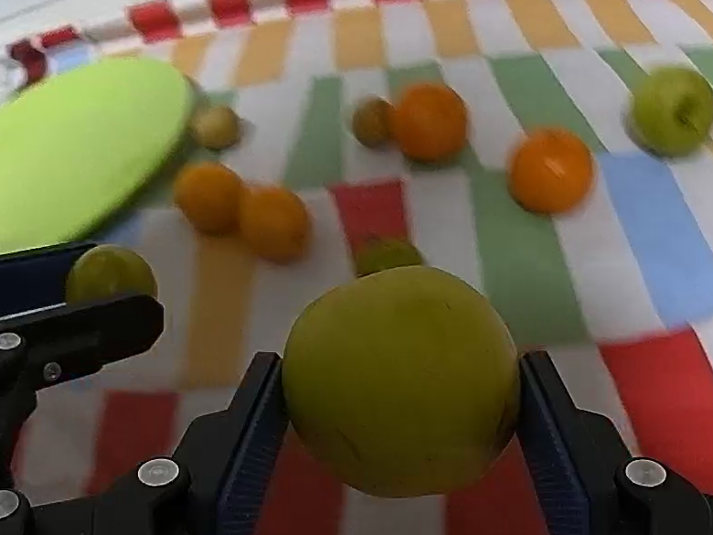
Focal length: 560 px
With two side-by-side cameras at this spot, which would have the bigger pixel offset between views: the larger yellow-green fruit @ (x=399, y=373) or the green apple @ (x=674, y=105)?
the larger yellow-green fruit
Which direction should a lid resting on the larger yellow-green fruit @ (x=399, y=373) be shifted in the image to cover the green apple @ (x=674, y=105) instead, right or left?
right
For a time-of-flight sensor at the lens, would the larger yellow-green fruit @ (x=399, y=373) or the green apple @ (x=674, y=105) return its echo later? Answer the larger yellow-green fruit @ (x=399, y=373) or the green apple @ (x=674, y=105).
the green apple
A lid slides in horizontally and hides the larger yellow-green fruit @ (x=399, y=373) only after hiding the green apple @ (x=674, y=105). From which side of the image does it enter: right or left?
right
